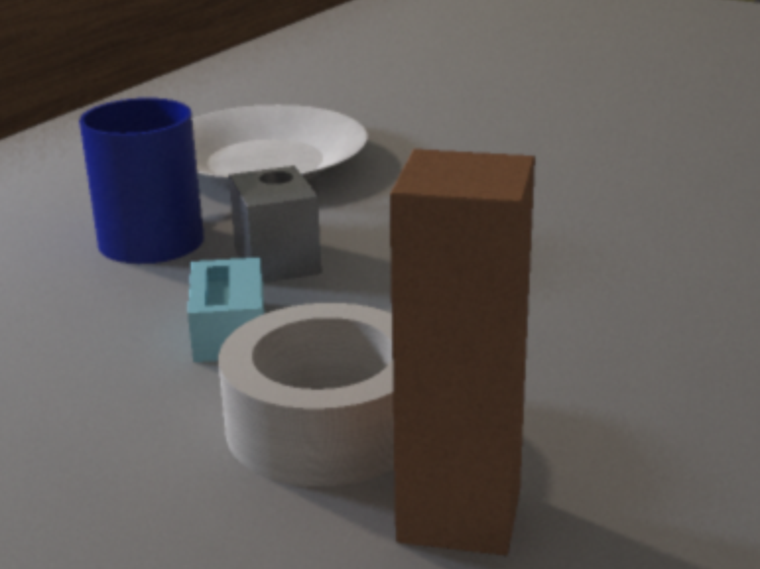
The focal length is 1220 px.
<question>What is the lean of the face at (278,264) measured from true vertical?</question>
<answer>Approximately 0 degrees.</answer>
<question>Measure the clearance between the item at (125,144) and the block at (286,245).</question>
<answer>Approximately 2.6 centimetres.</answer>
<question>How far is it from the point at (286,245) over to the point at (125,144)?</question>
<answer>Approximately 12.6 centimetres.</answer>
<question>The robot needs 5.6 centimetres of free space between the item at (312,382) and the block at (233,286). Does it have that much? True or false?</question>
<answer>False.</answer>
